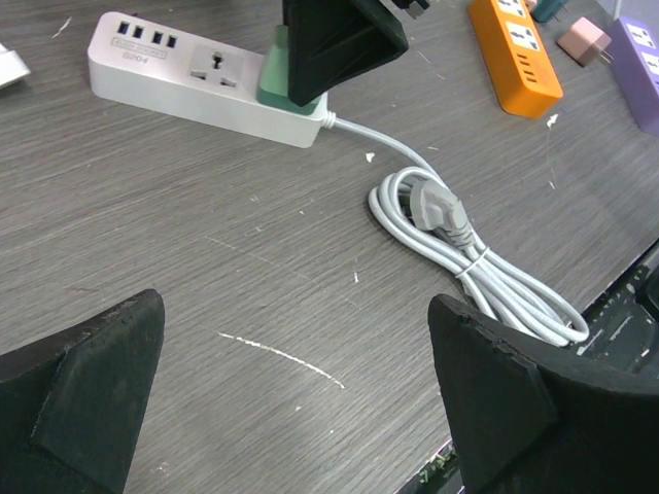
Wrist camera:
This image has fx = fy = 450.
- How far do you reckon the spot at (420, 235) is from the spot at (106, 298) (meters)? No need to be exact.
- 0.21 m
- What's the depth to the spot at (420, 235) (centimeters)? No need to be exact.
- 32 cm
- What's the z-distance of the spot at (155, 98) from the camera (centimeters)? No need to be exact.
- 29 cm
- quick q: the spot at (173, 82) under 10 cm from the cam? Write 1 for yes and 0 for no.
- 0
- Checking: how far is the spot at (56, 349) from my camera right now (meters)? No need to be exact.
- 0.09 m
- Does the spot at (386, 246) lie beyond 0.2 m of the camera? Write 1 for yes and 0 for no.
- 1
